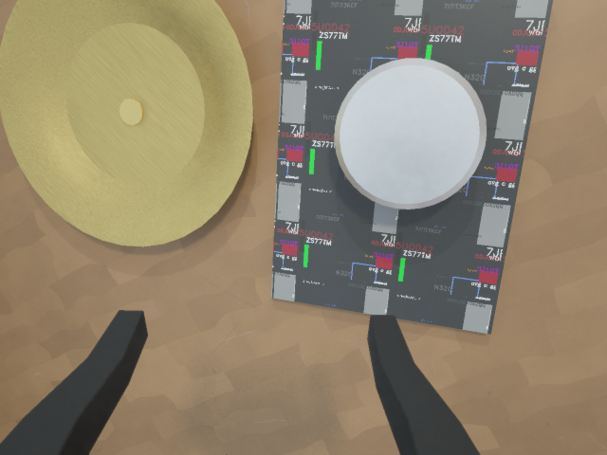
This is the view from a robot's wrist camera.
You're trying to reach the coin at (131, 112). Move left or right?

Left

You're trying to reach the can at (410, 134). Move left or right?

Right

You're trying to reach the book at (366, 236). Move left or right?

Right

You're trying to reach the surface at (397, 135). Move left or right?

Right

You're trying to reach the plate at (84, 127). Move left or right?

Left

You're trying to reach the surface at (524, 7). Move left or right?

Right

